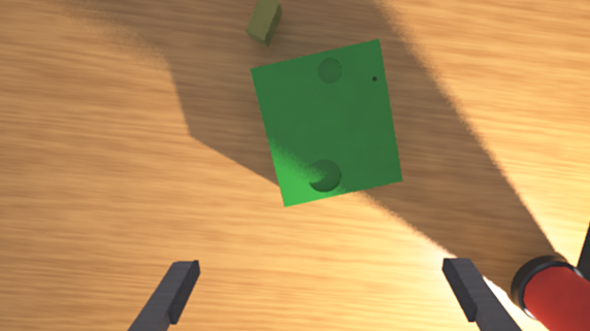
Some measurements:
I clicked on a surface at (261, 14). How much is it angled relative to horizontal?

0°

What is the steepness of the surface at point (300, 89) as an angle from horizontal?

0°

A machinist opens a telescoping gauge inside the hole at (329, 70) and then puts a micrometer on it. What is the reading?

24 mm

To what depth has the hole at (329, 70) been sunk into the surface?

4 mm

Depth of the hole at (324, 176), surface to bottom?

9 mm

